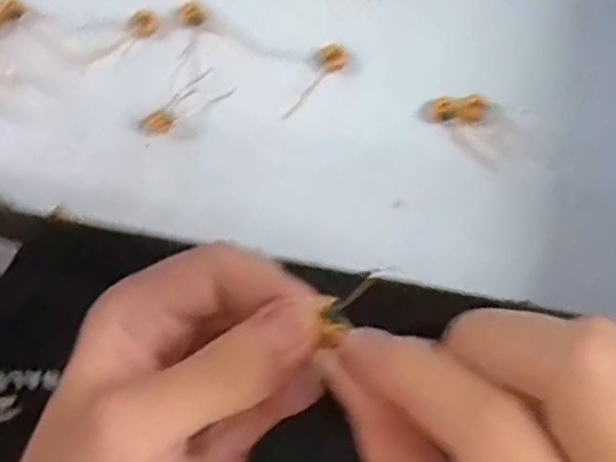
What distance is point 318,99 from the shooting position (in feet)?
1.084

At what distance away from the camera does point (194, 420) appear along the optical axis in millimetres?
208

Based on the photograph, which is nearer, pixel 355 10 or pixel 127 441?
pixel 127 441

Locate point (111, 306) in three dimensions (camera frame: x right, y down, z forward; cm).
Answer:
(-6.2, 2.4, 23.9)

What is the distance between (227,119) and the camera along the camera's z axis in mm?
329

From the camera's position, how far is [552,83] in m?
0.327

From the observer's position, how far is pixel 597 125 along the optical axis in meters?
0.317

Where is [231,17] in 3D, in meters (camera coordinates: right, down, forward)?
(-0.034, -0.096, 0.336)

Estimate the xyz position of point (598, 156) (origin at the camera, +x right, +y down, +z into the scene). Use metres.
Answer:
(0.125, -0.032, 0.313)

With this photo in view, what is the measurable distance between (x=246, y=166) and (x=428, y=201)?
0.081 meters

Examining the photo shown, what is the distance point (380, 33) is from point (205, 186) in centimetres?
10.5

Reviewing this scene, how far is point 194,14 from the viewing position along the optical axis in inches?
13.21

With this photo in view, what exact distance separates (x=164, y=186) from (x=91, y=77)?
0.199 ft

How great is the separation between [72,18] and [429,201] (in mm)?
183

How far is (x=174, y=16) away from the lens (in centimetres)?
33.9

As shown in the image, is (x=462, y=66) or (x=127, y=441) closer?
(x=127, y=441)

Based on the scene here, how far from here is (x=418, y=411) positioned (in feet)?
0.541

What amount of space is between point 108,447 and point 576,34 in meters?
0.263

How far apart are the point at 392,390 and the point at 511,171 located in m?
0.174

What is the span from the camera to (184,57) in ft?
1.094

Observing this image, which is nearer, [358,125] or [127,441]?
[127,441]
